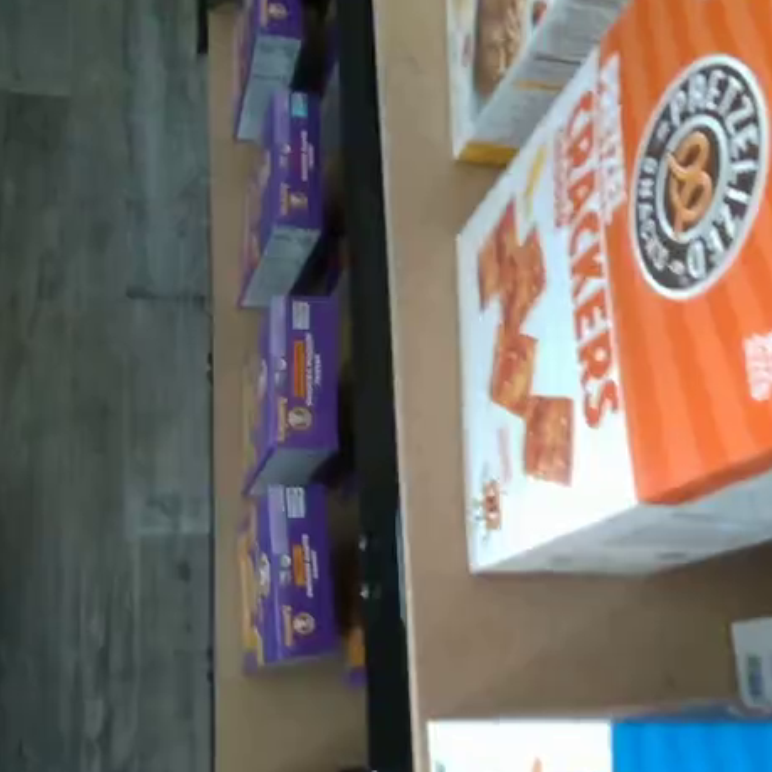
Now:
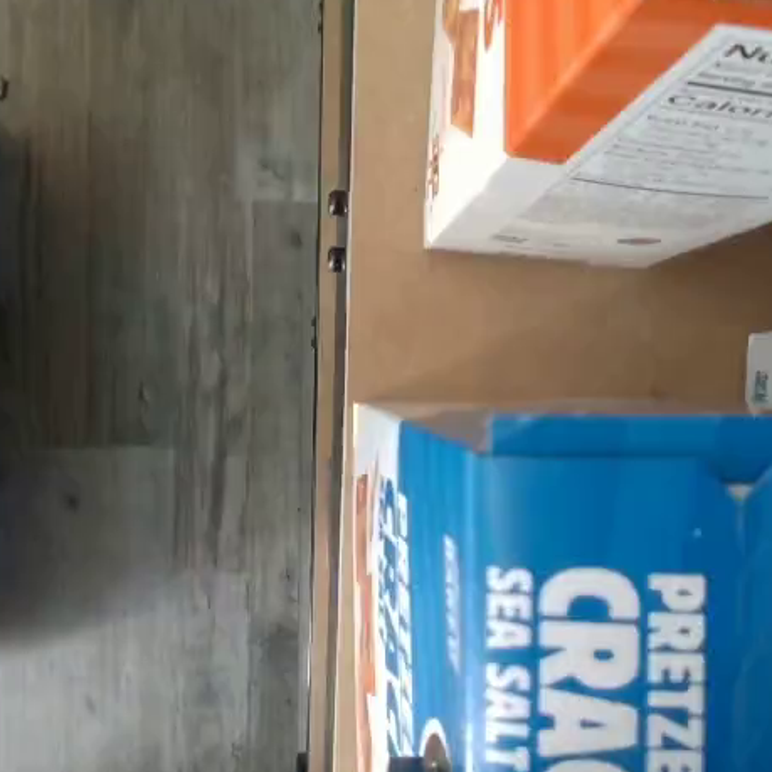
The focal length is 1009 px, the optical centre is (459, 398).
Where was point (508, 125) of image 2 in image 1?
[641, 482]
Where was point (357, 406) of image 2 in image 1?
[433, 723]
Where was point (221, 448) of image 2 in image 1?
out of view
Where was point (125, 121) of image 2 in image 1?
[10, 471]
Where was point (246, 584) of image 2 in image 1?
out of view
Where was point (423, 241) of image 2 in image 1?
[468, 566]
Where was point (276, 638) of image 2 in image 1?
out of view
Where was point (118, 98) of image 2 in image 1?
[4, 450]
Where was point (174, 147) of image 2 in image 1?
[60, 492]
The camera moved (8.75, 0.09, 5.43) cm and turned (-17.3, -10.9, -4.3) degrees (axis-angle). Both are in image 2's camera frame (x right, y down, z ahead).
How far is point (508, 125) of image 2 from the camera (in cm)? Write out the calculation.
Match in image 1: (641, 482)
Lens distortion: small
With the camera's turn undone = (641, 482) rotated by (17.3, 10.9, 4.3) degrees = (860, 191)
Shift in x = 860 − 508 = 352 px
Pixels from centre = 860 − 459 = 401 px
Depth = (focal length × move right − pixels from centre × move ahead) / shift = (1009 × 8.75 − 401 × 5.43) / 352 = (8828.75 − 2177.43) / 352 = 6651.32 / 352 = 18.9 cm
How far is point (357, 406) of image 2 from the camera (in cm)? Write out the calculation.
Match in image 1: (433, 723)
Lens distortion: small
With the camera's turn undone = (433, 723) rotated by (17.3, 10.9, 4.3) degrees = (612, 413)
Shift in x = 612 − 357 = 255 px
Pixels from centre = 612 − 459 = 153 px
Depth = (focal length × move right − pixels from centre × move ahead) / shift = (1009 × 8.75 − 153 × 5.43) / 255 = (8828.75 − 830.79) / 255 = 7997.96 / 255 = 31.4 cm
